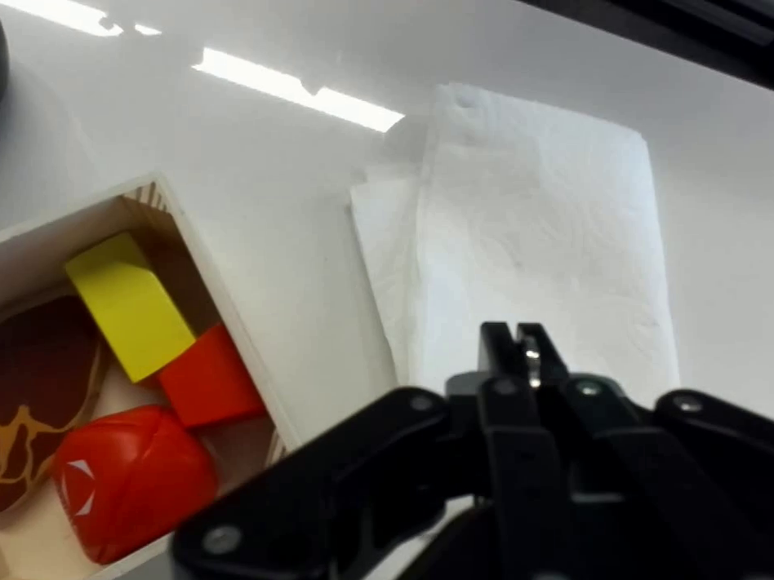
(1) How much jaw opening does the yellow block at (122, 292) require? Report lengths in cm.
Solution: 3.0 centimetres.
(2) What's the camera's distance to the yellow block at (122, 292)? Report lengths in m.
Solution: 0.250 metres.
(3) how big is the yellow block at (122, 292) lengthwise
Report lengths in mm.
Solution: 59 millimetres.
